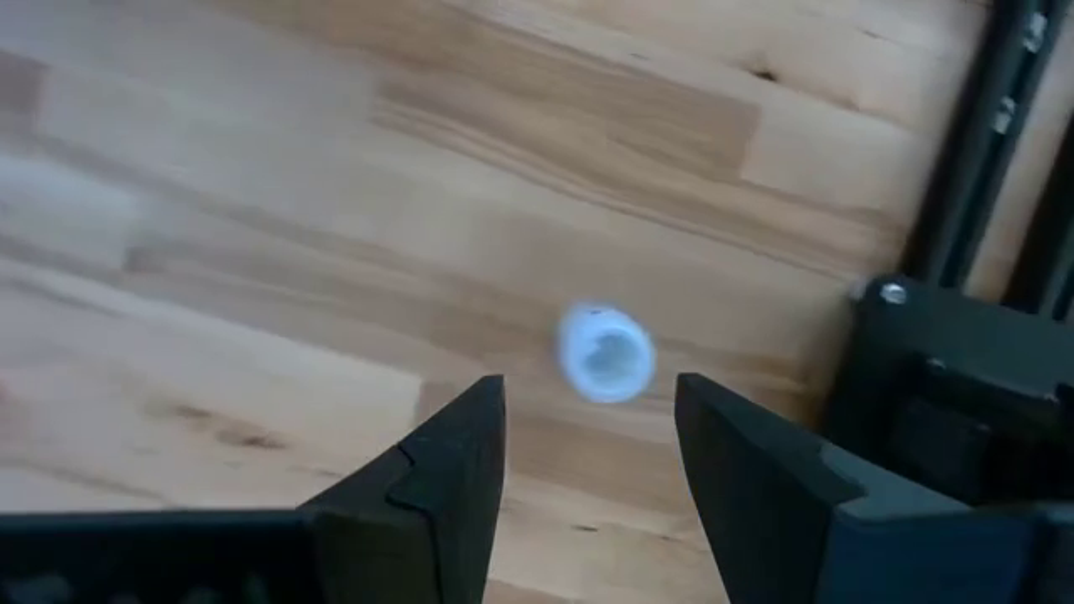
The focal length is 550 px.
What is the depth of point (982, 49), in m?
0.25
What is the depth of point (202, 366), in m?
0.25
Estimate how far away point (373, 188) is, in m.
0.25
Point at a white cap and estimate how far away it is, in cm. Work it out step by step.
Pixel: (606, 344)
Opposite edges: (559, 353), (655, 353)
Span in pixels = 655 − 559 = 96 px
Real span ≈ 3.5 cm
Distance = focal length × real span / span in pixels = 550 × 3.5 / 96 = 20.1 cm
